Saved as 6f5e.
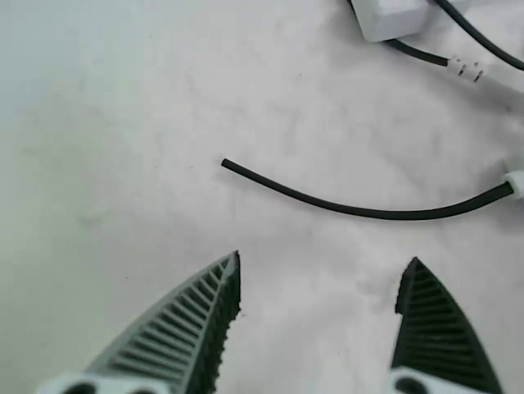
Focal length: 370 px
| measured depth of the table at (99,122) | 18.9 centimeters |
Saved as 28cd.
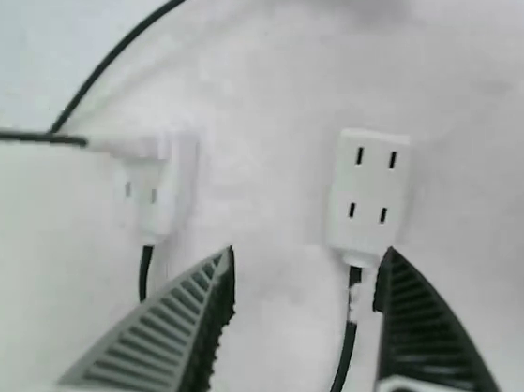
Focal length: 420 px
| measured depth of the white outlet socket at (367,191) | 18.4 centimeters |
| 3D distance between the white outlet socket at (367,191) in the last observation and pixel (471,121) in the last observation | 4.9 centimeters |
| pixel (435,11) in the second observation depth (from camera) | 16.4 centimeters |
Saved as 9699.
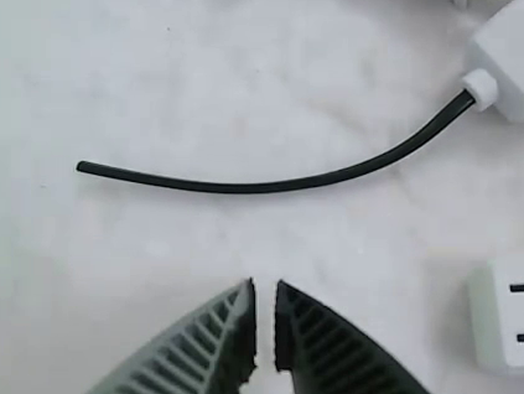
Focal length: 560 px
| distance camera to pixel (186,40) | 19.7 centimeters |
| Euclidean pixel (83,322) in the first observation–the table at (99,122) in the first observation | 9.8 centimeters |
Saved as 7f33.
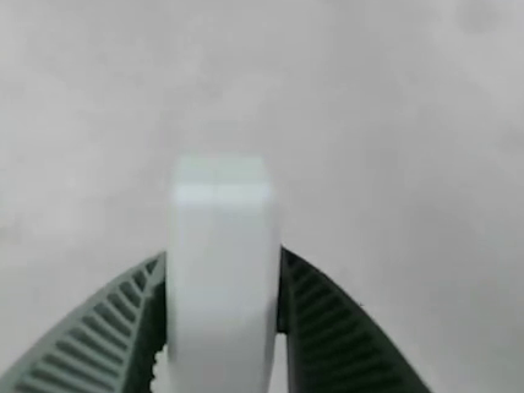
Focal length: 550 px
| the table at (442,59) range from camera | 14.1 centimeters |
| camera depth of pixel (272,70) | 14.2 centimeters |
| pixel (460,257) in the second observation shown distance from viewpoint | 18.2 centimeters |
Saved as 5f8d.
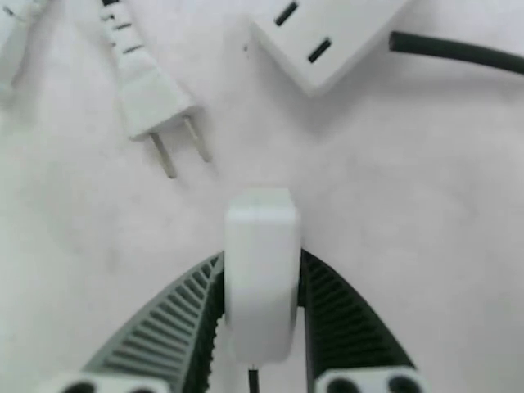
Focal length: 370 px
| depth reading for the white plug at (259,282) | 10.5 centimeters |
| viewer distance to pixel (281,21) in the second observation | 17.6 centimeters |
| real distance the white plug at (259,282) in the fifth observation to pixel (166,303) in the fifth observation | 2.6 centimeters |
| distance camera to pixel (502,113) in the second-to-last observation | 14.4 centimeters |
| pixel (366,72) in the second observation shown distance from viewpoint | 17.4 centimeters |
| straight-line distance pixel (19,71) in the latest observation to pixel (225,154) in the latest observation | 7.7 centimeters |
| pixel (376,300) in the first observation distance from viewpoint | 16.1 centimeters |
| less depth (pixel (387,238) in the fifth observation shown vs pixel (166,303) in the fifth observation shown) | Pixel (166,303) in the fifth observation shown |
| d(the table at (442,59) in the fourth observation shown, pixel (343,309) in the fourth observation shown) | 7.2 centimeters |
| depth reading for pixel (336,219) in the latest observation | 13.5 centimeters |
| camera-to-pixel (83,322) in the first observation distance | 17.5 centimeters |
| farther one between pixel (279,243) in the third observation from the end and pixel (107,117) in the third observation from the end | Pixel (107,117) in the third observation from the end |
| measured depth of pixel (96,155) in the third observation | 19.2 centimeters |
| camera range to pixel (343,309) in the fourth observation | 10.6 centimeters |
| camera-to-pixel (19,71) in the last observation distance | 13.0 centimeters |
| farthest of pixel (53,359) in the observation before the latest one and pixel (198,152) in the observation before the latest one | Pixel (198,152) in the observation before the latest one |
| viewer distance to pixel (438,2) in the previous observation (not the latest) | 13.7 centimeters |
